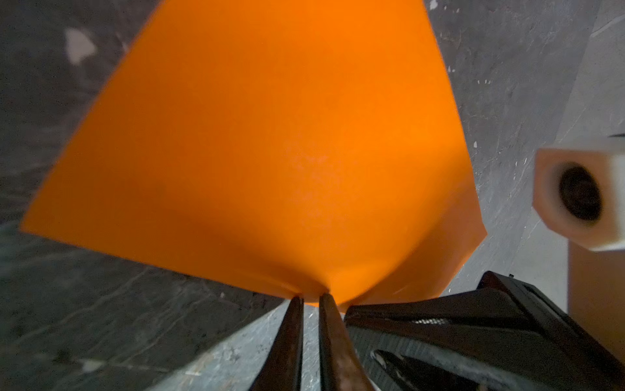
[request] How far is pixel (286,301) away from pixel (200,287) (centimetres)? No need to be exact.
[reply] 4 centimetres.
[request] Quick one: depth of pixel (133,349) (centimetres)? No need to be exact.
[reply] 7 centimetres.
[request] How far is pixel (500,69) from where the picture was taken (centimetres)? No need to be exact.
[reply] 18 centimetres.
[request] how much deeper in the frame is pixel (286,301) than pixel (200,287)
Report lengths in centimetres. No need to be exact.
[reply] 3 centimetres.
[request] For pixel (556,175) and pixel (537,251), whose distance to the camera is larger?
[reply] Pixel (537,251).
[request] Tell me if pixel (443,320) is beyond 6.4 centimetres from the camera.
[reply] Yes.
